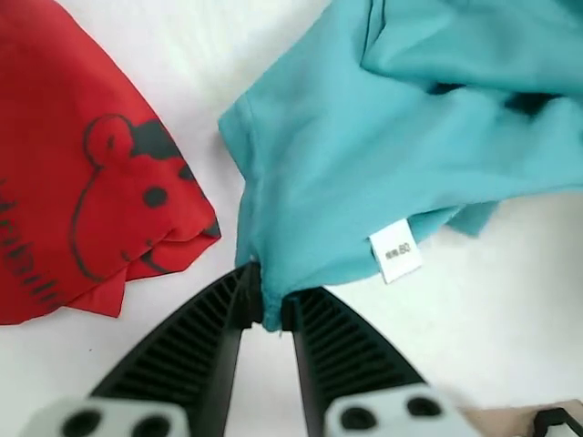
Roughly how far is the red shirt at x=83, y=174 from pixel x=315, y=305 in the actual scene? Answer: 13 centimetres.
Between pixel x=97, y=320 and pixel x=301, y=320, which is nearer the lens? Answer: Pixel x=301, y=320.
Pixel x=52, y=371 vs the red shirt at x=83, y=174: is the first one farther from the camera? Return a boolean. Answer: True
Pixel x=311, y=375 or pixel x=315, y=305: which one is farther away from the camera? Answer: Pixel x=315, y=305.
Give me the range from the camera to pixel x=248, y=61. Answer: 19 centimetres.
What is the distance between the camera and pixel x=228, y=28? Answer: 19 centimetres.
